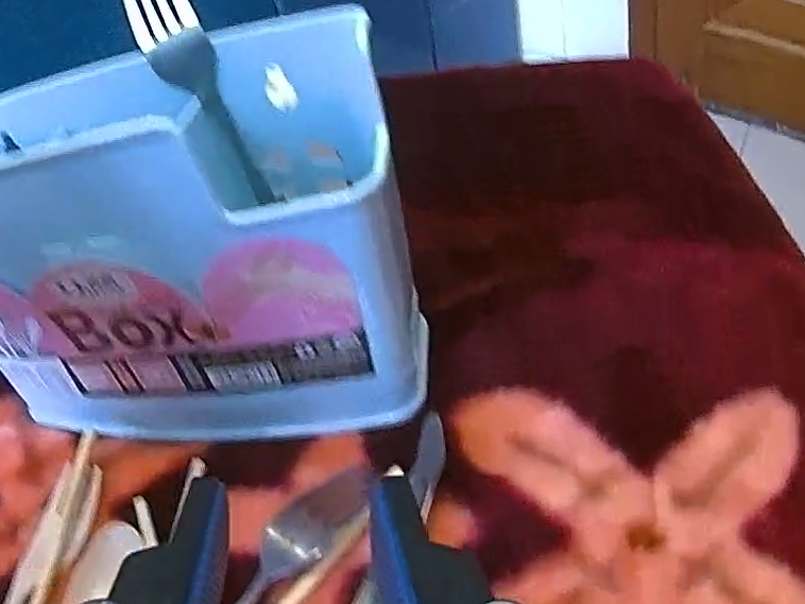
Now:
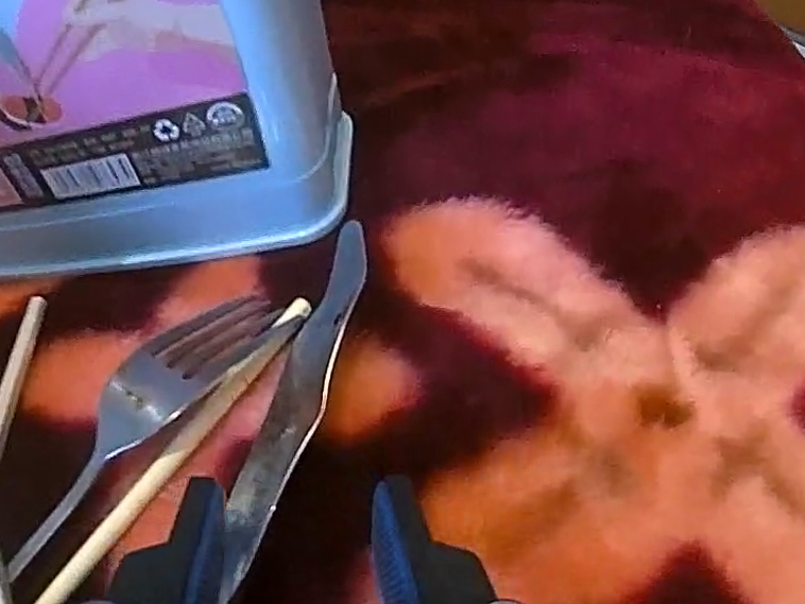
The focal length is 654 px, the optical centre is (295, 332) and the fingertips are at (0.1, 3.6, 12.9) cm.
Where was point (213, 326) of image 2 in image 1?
[338, 489]
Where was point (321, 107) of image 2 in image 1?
[410, 328]
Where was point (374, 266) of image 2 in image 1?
[449, 447]
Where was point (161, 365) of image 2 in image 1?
[305, 517]
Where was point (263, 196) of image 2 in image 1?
[369, 393]
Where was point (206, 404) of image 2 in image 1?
[334, 545]
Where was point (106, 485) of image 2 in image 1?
[264, 600]
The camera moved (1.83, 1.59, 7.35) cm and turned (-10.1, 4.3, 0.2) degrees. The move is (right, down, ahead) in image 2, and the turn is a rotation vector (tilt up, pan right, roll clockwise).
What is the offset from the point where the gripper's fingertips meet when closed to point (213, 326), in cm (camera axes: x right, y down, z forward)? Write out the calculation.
Match in image 1: (338, 489)
Lens distortion: small
Without the rotation = (338, 489) rotated by (10.1, -4.3, -0.2) degrees = (289, 371)
Disparity in x = 289 - 213 = 76 px
Pixels from centre = 289 - 295 = -6 px
Depth = (focal length * move right - pixels from centre * move ahead) / disparity = (654 * 1.83 - (-6) * 7.35) / 76 = (1196.82 - (-44.1)) / 76 = 1240.92 / 76 = 16.3 cm
Right of the camera = (x - centre x) * depth / focal length = (213 - 295) * 16.3 / 654 = -2.0 cm
Down from the camera = (y - centre y) * depth / focal length = (326 - 332) * 16.3 / 654 = -0.1 cm
Offset = (right, down, depth) - fingertips = (-2.0, -0.1, 16.3) - (0.1, 3.6, 12.9) = (-2.1, -3.7, 3.4) cm
Between the fingers? no
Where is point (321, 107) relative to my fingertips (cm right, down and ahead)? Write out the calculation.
Match in image 1: (410, 328)
Lens distortion: too large to triangulate
Depth by eye ~ 17.1 cm
Right of the camera ~ 0.7 cm
Down from the camera ~ -6.1 cm
Offset = (right, down, depth) - fingertips = (0.7, -6.1, 17.1) - (0.1, 3.6, 12.9) = (0.6, -9.7, 4.2) cm
Between the fingers? no
